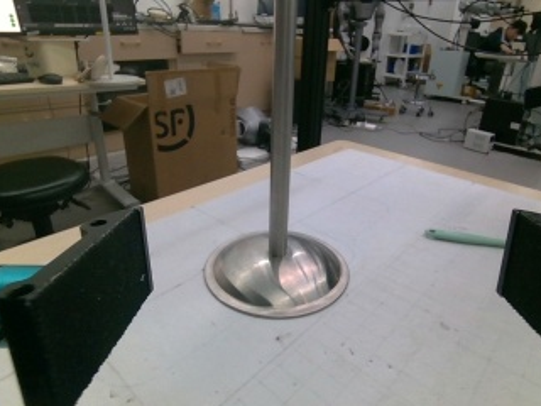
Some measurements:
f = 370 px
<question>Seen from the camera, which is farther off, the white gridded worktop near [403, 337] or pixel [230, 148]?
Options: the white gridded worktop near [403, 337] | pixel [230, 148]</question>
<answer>pixel [230, 148]</answer>
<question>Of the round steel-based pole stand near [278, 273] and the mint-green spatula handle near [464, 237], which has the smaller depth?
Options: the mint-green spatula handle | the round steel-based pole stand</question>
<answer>the round steel-based pole stand</answer>
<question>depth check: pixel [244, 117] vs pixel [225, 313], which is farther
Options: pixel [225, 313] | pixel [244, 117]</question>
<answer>pixel [244, 117]</answer>
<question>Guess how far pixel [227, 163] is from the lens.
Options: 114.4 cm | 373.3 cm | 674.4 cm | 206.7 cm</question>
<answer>206.7 cm</answer>
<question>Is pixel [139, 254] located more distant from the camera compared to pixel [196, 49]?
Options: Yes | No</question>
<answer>No</answer>
